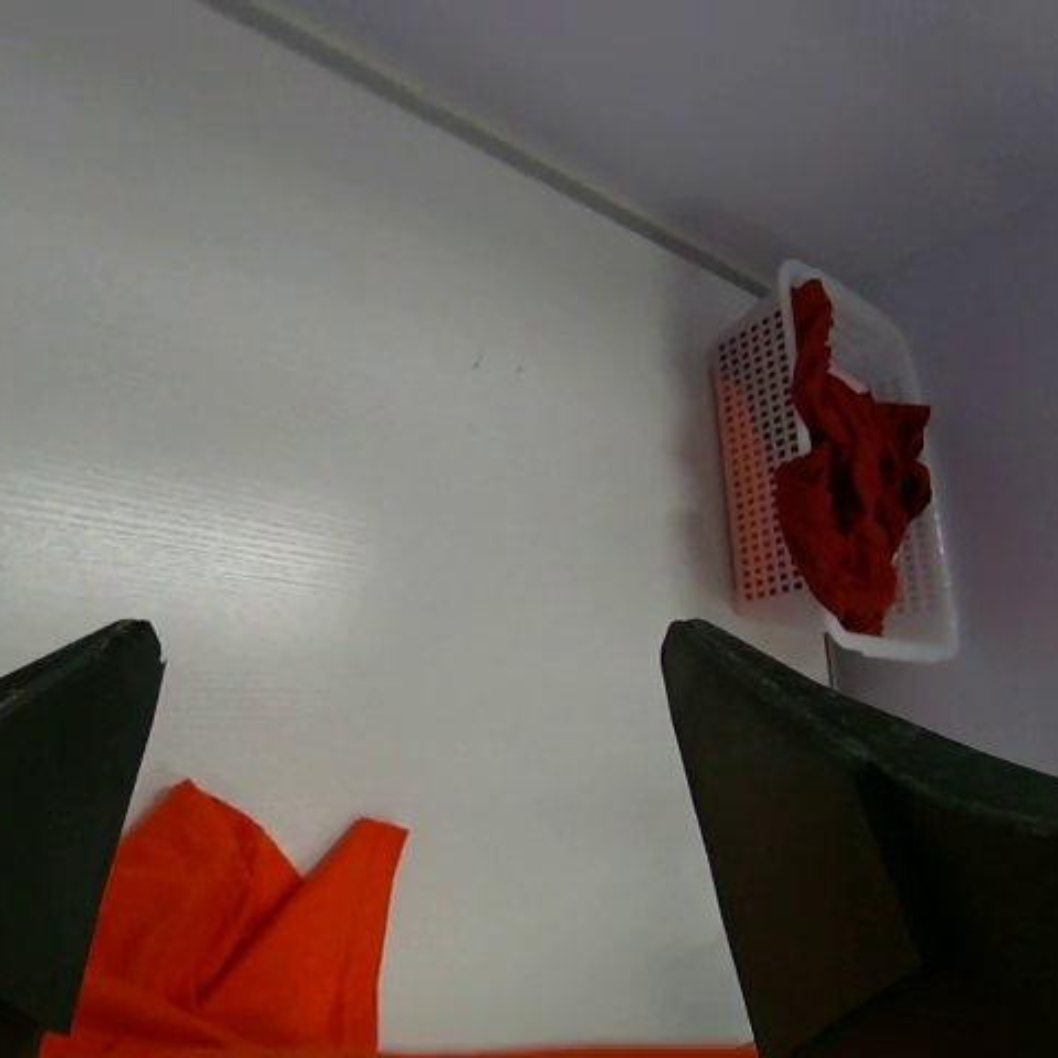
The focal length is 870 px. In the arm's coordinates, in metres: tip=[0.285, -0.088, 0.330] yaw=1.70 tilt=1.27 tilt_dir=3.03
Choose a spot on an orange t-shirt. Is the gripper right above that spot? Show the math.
Orange t-shirt: at (236, 948)
Where the gripper would land: (1, 745)
Gap right in the picture ≈ 0.117 m
Gap up in the picture ≈ -0.095 m
Picture right, in the arm's axes = (cos(yaw), sin(yaw)) = (cos(1.70), sin(1.70)) = (-0.129, 0.992)
Picture up, in the arm's axes = (-sin(yaw), cos(yaw)) = (-0.992, -0.129)
Move = gap right × picture right + gap up × picture up = 0.117 × (-0.129, 0.992) + (-0.095) × (-0.992, -0.129) = (0.079, 0.128) m
Target = tip + move = (0.285, -0.088) + (0.079, 0.128) = (0.364, 0.040) m
Distance to move = √(0.079² + 0.128²) = 0.150 m
Lined up (within 0.02 m)? 0.150 ≥ 0.02, so no
